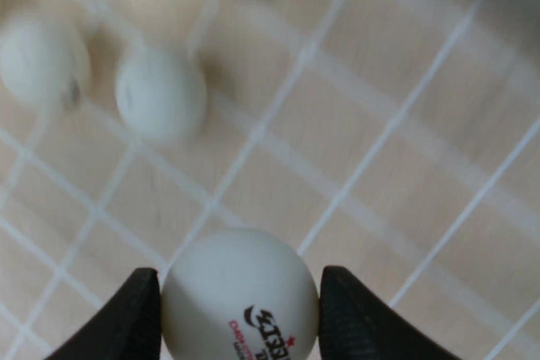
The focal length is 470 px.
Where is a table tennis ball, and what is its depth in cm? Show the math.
Pixel: (239, 293)
Edges: (161, 294), (316, 294)
Span in pixels = 316 - 161 = 155 px
Actual span ≈ 3.6 cm
Depth = focal length × actual span / span in pixels = 470 × 3.6 / 155 = 10.9 cm
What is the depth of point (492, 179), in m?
0.206
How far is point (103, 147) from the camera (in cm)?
24.2
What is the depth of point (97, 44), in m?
0.234
